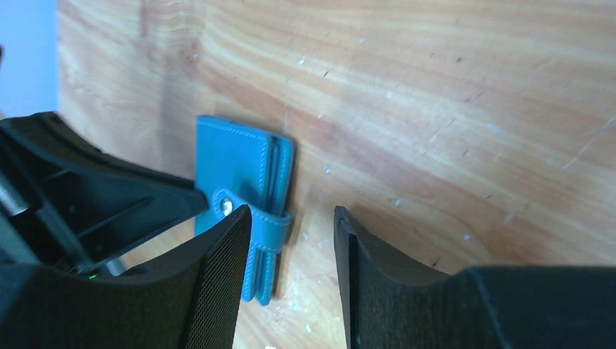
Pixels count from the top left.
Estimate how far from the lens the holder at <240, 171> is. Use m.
0.182 metres or so.
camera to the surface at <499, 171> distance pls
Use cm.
Approximately 10.6 centimetres.
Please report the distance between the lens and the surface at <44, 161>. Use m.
Approximately 0.184 metres.
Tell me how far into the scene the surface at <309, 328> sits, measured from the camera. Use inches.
Looks like 7.0 inches.
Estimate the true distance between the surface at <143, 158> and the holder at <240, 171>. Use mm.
The distance is about 177 millimetres.
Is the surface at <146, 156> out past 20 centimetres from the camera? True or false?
true
